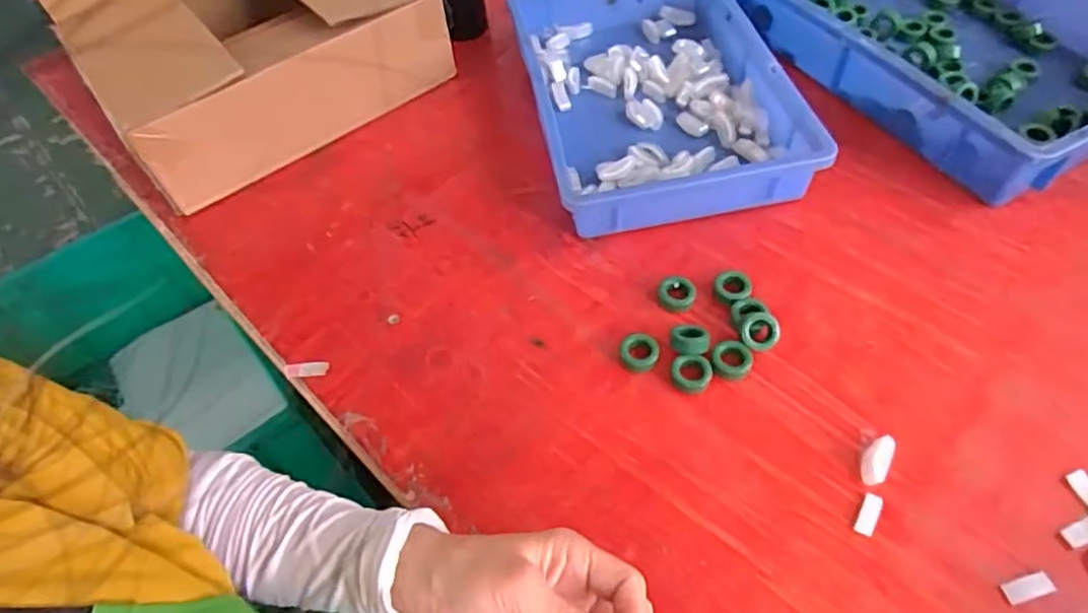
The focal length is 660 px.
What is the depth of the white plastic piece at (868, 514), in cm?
44.6
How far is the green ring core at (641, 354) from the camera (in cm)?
52.8
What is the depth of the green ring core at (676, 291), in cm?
55.8
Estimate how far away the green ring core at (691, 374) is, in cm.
51.0
